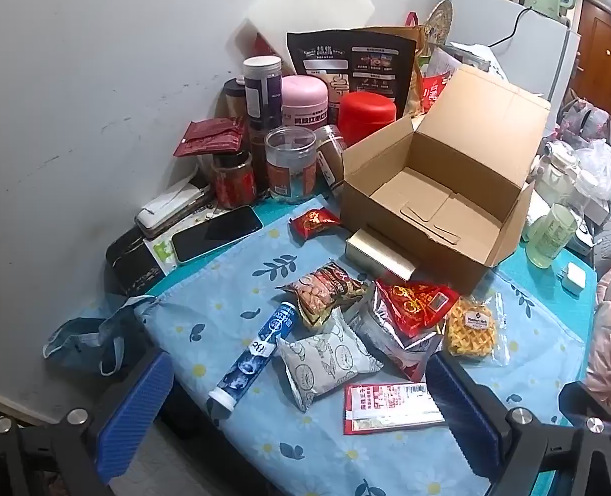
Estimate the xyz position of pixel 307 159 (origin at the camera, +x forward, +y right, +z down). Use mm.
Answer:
(467, 4, -138)

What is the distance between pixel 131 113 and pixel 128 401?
1.572 ft

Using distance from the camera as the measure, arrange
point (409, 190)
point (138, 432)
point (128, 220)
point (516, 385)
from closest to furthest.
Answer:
point (138, 432)
point (516, 385)
point (128, 220)
point (409, 190)

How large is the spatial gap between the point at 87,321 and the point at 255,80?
1.675 feet

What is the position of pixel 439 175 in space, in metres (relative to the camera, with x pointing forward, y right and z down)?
(0.551, 0.264, -0.144)

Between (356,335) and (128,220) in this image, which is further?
(128,220)

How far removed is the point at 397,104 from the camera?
553mm

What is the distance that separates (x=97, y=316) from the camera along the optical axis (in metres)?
0.49

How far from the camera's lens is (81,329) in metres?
0.45

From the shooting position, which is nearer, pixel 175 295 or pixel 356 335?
pixel 356 335

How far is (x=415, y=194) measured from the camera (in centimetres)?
53.8

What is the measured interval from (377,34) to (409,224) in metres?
0.36

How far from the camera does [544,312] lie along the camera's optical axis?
0.37 meters

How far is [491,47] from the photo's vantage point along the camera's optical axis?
797mm

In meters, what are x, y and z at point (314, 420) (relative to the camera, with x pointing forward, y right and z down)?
(0.294, 0.011, 0.186)

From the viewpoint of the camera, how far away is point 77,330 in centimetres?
44.7

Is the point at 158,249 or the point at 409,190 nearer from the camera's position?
the point at 158,249

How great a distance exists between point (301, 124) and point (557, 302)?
0.56 metres

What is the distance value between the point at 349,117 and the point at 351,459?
0.49 m

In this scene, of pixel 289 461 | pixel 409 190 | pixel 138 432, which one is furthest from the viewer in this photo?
pixel 409 190

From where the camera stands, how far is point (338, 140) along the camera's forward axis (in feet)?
1.61

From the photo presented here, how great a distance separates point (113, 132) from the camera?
393mm

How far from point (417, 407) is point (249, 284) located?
10.45 inches
